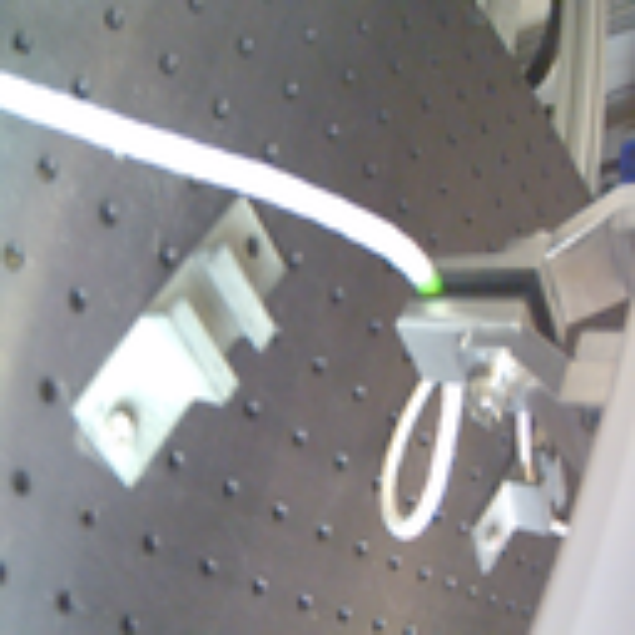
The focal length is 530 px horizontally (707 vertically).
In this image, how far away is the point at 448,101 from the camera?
28.0 centimetres

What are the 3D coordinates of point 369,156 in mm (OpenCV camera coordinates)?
(26, -58, 242)

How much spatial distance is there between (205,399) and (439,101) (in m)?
0.182

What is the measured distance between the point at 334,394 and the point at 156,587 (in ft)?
0.315

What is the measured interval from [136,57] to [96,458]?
0.108 m

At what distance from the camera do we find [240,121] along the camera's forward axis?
0.202 meters

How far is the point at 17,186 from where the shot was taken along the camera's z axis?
15.2 centimetres

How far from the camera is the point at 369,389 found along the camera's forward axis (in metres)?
0.239

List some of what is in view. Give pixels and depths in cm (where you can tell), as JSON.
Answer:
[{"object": "fixture", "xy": [186, 349], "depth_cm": 16.1}, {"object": "cable", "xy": [225, 156]}]

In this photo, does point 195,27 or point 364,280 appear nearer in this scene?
point 195,27

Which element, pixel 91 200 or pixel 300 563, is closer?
pixel 91 200

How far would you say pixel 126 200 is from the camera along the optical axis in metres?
0.174

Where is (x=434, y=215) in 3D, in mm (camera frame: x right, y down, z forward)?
(62, -41, 268)

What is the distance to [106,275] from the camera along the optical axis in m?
0.170

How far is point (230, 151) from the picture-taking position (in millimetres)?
200

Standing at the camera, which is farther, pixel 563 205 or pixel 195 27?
pixel 563 205

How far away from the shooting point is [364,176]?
0.240 m

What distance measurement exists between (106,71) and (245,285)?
7.7 cm
